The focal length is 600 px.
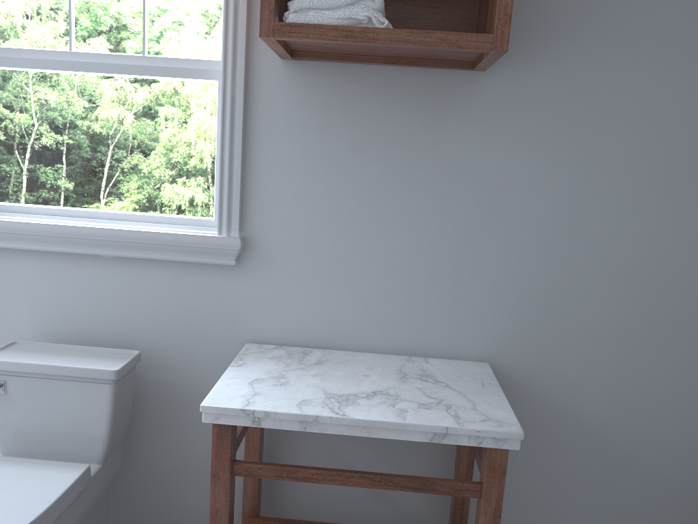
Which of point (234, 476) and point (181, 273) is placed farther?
point (181, 273)

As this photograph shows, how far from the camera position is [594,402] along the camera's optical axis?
2.06 m

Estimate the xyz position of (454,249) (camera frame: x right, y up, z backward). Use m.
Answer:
(0.35, 0.04, -2.00)

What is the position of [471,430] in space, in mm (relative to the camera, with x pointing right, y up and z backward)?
(308, -425, -1523)

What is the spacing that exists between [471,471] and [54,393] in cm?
136

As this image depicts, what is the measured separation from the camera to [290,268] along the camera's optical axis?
204 cm

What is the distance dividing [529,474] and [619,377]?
457 millimetres

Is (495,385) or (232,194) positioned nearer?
(495,385)

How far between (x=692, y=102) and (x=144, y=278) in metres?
1.87

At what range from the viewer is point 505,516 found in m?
2.15

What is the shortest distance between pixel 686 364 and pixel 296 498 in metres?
1.42

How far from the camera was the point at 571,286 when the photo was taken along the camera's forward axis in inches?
78.7

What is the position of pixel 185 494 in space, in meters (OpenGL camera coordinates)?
(-0.60, -0.85, -2.21)

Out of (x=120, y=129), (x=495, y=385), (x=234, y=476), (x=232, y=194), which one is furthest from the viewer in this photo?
(x=120, y=129)

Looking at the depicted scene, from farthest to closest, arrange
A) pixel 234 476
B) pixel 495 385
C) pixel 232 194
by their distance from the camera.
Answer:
1. pixel 232 194
2. pixel 495 385
3. pixel 234 476

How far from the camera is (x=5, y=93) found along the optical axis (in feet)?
41.9

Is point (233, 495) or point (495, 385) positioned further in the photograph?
point (495, 385)

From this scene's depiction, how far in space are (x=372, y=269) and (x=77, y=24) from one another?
45.2ft

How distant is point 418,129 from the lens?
195cm

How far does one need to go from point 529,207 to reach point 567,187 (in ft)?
0.43

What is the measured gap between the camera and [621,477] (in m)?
2.10

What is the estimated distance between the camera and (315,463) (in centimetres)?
216

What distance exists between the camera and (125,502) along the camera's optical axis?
2224 mm
